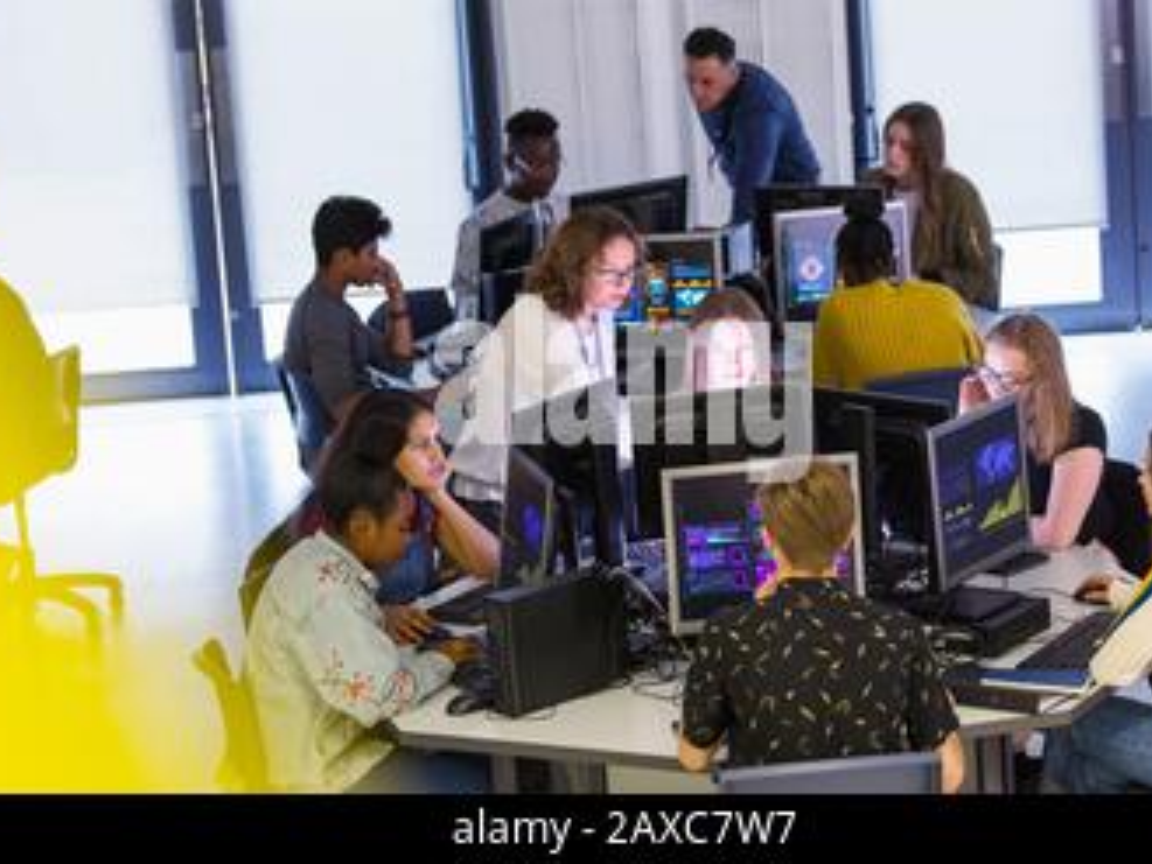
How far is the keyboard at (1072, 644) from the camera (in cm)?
453.5
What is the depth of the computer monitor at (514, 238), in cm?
771.5
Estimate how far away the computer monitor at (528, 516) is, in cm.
470.3
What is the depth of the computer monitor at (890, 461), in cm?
483.6
